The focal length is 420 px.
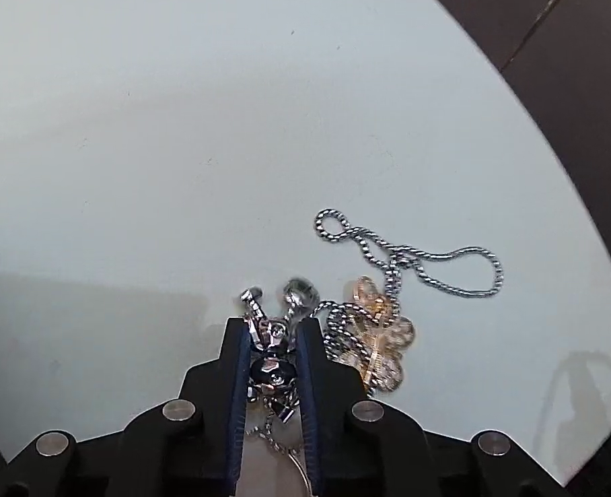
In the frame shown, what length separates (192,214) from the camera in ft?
0.467

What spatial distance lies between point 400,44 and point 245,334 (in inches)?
7.19

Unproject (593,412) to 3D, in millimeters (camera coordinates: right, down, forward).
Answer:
(138, 79, 151)

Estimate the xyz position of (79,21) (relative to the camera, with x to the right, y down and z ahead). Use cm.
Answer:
(-11.1, -11.2, 16.1)

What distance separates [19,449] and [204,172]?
11.9 centimetres

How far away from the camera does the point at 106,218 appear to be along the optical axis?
0.436ft

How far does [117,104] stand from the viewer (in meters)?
0.150

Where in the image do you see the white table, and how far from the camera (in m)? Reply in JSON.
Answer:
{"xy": [167, 105], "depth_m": 0.156}

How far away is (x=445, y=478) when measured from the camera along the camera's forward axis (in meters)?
0.068

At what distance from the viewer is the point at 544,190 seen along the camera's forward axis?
7.64 inches

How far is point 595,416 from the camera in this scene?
0.494 ft

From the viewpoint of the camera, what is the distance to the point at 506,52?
0.536 metres

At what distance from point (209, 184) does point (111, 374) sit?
76 millimetres

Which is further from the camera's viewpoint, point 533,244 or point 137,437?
point 533,244

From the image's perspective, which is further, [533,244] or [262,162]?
[533,244]

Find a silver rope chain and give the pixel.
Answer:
[428,267]

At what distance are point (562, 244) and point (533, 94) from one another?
46.1cm

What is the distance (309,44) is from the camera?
0.625ft

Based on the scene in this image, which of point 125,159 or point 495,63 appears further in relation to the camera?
point 495,63

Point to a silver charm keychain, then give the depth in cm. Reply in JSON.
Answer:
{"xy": [277, 361], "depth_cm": 12.2}
